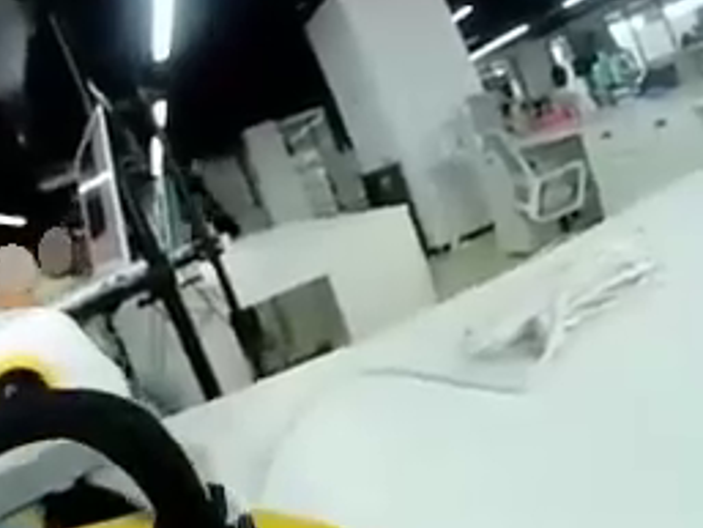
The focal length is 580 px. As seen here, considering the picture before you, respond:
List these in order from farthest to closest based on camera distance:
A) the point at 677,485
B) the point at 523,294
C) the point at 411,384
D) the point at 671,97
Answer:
the point at 671,97 → the point at 523,294 → the point at 411,384 → the point at 677,485

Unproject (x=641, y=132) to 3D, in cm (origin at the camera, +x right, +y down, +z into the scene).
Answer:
(146.2, -62.1, 255.3)

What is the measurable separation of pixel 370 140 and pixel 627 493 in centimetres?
458.5

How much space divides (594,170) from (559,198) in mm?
270

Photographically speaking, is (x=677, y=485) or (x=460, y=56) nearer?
(x=677, y=485)

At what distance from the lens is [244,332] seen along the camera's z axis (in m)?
2.034

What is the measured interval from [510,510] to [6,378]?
0.865ft

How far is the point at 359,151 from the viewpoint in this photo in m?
4.896

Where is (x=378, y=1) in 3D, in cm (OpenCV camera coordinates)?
(31.6, -215.6, 447.4)

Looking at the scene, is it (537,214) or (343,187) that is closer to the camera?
(537,214)

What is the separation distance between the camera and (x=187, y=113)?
5.269 m

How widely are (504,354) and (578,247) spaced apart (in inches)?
12.90

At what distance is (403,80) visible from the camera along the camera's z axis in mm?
4443

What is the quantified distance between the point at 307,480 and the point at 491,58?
5607 mm

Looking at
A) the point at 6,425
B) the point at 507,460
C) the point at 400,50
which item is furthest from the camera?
the point at 400,50

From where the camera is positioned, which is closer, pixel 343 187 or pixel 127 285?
pixel 127 285

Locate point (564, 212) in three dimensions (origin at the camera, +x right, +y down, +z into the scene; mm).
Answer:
(1205, -282, 3078)

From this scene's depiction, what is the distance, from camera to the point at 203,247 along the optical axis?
5.672 feet

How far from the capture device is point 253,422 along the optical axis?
0.570m

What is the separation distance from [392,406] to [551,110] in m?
3.965

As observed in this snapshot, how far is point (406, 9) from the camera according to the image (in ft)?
14.771

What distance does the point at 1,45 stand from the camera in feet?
2.629

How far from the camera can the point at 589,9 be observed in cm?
480.4
